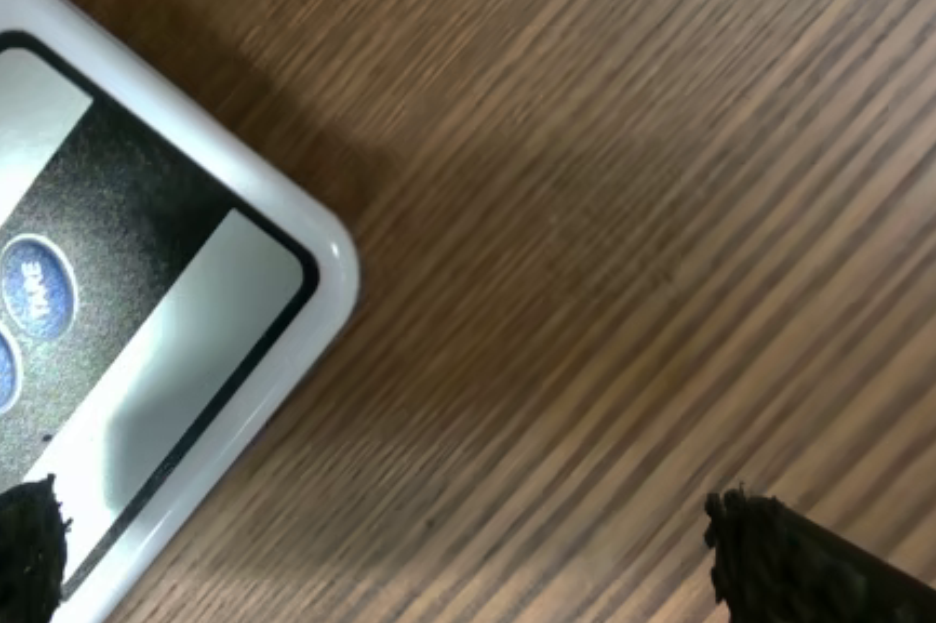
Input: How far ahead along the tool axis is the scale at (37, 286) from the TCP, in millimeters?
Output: 19 mm
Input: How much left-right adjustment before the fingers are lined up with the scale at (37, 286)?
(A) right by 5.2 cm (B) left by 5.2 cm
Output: (B) left by 5.2 cm
